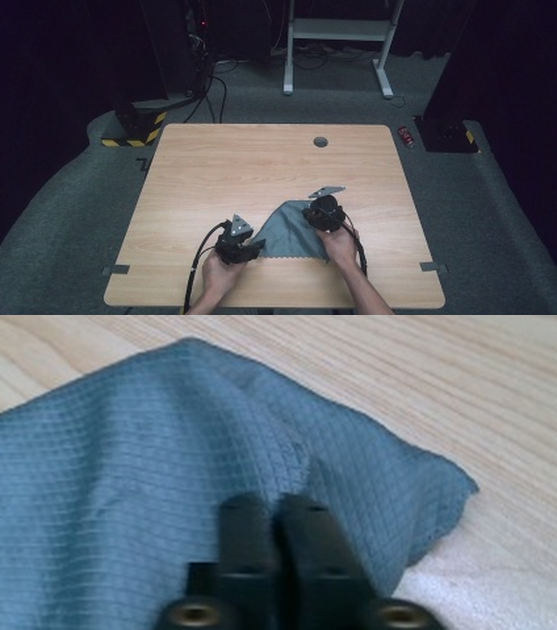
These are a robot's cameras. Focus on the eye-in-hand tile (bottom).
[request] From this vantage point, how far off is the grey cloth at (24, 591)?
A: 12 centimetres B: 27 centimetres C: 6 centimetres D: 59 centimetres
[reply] A: 12 centimetres
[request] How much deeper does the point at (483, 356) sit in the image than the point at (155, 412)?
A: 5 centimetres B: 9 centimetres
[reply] A: 5 centimetres
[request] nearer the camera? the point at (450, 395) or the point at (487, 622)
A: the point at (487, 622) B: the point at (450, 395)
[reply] A: the point at (487, 622)
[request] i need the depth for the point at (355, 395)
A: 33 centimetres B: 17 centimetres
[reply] B: 17 centimetres
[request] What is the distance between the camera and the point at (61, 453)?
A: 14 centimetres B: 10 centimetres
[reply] A: 14 centimetres
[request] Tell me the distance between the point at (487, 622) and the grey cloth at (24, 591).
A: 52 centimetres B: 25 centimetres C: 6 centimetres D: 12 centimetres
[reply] D: 12 centimetres
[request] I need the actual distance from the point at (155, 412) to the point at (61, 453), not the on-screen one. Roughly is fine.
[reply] 3 centimetres
